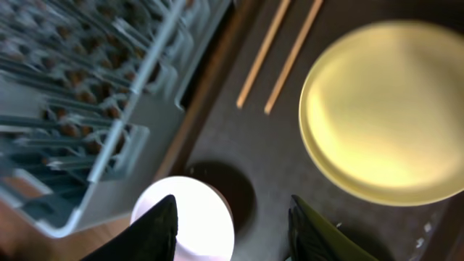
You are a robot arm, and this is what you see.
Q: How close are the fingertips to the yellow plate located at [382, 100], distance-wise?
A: The fingertips are 23.8 centimetres from the yellow plate located at [382, 100].
